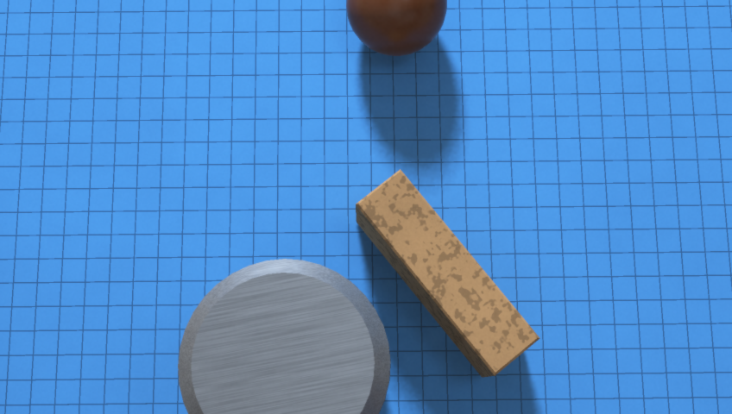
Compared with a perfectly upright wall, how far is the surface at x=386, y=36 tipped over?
27°
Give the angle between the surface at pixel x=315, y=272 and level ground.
44°
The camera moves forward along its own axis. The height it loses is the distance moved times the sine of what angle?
79°
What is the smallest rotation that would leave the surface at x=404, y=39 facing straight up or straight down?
65°
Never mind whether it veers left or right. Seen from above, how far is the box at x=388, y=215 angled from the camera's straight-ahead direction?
39°
